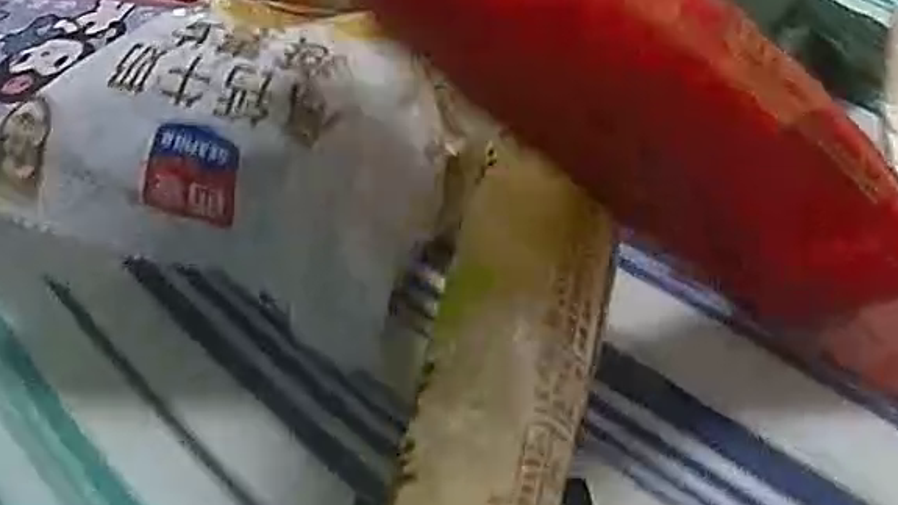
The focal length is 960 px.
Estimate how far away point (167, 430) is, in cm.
16.3
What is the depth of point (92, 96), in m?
0.145
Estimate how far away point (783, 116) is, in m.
0.112
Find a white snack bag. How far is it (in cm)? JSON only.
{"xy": [164, 158], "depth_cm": 14.1}
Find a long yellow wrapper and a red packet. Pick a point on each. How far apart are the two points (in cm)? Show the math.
Long yellow wrapper: pixel (516, 393), depth ~ 11.5 cm
Red packet: pixel (617, 64), depth ~ 10.2 cm
Gap across the image ~ 3.8 cm
Depth gap = 11.5 - 10.2 = 1.3 cm
Distance = sqrt(gap across the image**2 + depth gap**2) = sqrt(3.8**2 + 1.3**2) = 4.0 cm
